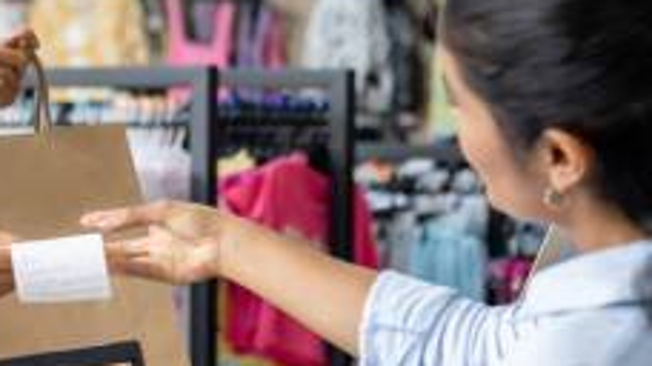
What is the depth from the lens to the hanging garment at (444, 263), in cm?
602.3
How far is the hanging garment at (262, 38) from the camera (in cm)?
847.7
